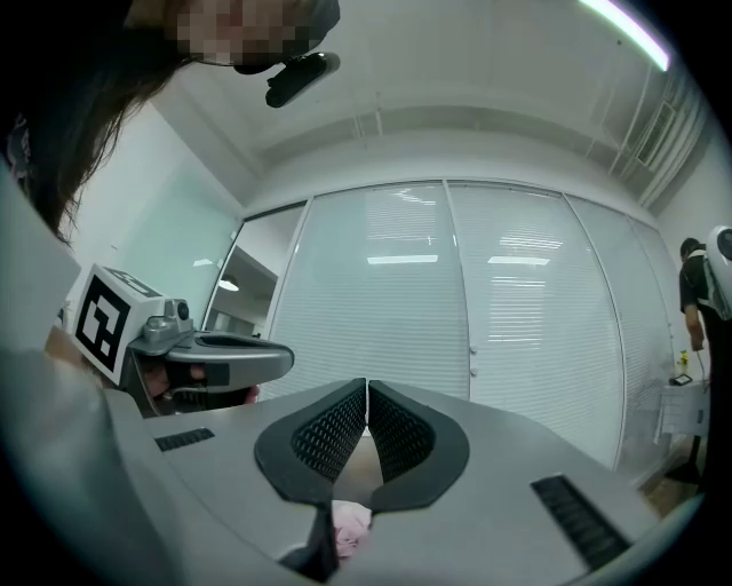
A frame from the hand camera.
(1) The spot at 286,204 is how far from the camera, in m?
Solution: Looks like 1.394 m.
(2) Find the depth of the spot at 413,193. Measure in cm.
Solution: The depth is 110.7 cm.
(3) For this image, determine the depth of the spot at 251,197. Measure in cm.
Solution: 170.4 cm or so.
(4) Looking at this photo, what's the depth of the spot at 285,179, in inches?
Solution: Estimated at 65.0 in.
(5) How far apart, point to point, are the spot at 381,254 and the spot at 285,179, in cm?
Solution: I get 163.0 cm.
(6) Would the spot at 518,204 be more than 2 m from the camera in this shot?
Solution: No.
